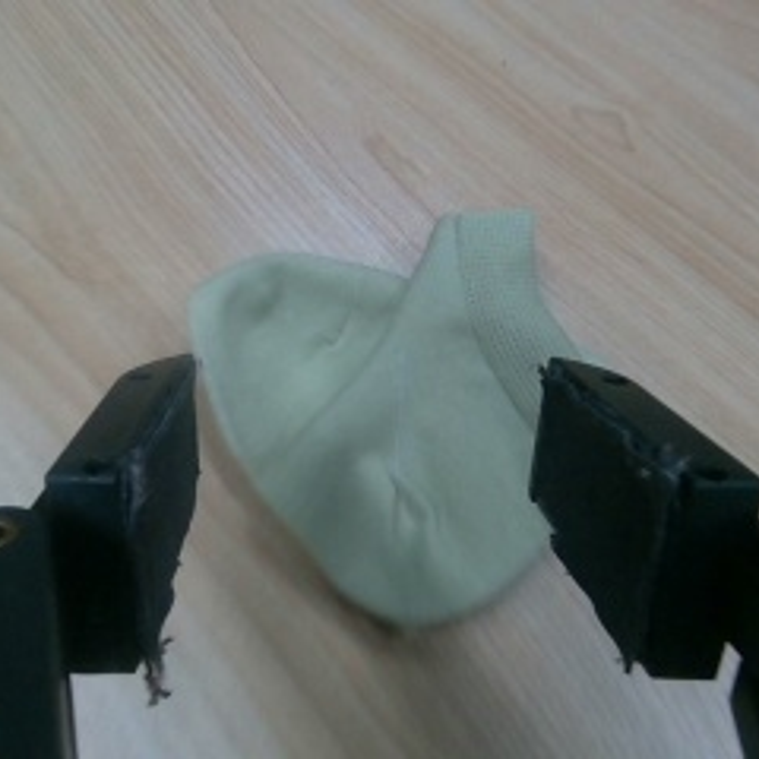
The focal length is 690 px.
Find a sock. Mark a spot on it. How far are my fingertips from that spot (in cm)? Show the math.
Where the fingertips would meet: pixel (353, 419), depth ≈ 11.2 cm
Sock: pixel (371, 368), depth ≈ 15.2 cm
Forward = object depth - fingertip depth = 15.2 - 11.2 = 4.0 cm
Right of the fingertips ≈ 0.7 cm
Down from the fingertips ≈ -0.9 cm
Distance = √(forward² + right² + down²) = √(4.0² + 0.7² + (-0.9)²) = 4.2 cm
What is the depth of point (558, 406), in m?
0.094
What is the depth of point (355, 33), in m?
0.218
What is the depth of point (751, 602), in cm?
6.9
